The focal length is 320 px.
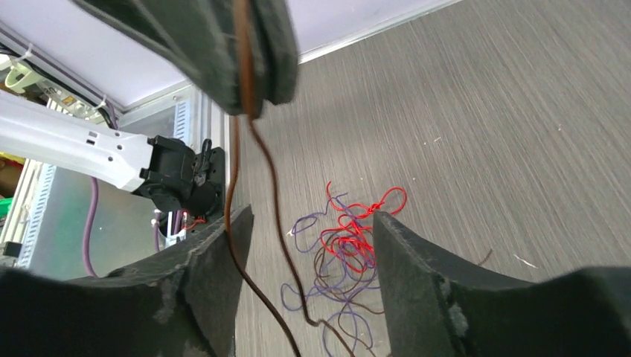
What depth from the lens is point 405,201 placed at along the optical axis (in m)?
0.431

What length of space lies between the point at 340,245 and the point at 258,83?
0.389m

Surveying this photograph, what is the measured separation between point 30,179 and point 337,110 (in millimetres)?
754

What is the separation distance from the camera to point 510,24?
0.485 m

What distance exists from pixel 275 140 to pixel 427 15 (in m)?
0.337

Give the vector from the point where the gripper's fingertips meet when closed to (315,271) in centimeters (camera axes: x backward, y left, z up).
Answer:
(-28.6, 0.0, -10.7)

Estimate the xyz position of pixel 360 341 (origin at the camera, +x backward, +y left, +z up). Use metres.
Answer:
(-0.381, -0.051, -0.192)

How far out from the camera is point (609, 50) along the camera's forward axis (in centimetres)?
41.8

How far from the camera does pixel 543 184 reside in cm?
38.2

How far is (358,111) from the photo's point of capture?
1.697 ft

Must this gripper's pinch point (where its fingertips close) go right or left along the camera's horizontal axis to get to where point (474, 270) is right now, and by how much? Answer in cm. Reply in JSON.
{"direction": "right", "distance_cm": 4.2}

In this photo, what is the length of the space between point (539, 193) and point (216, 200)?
452 mm

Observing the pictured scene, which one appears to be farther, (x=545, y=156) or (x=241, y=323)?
(x=545, y=156)

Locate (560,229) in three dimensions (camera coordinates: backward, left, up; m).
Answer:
(-0.357, -0.272, -0.056)

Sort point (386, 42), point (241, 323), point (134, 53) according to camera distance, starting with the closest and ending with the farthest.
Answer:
1. point (241, 323)
2. point (386, 42)
3. point (134, 53)

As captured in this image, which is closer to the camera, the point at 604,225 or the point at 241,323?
the point at 241,323

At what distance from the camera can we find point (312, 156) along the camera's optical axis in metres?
0.513

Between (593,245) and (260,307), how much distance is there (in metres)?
0.401

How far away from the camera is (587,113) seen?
0.396 meters

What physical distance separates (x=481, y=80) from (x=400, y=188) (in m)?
0.201

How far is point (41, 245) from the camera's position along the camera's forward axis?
0.652 m

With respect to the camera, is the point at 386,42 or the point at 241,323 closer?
the point at 241,323

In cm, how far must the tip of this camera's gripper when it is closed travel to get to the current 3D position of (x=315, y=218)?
32.0

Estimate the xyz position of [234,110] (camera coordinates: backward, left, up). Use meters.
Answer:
(-0.068, 0.018, 0.015)

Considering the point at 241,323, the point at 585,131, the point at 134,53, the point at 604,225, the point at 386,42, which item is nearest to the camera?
the point at 241,323

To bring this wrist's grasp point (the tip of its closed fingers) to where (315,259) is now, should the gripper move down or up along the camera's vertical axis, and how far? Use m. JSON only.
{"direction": "down", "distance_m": 0.093}

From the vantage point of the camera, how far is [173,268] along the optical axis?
0.078 meters
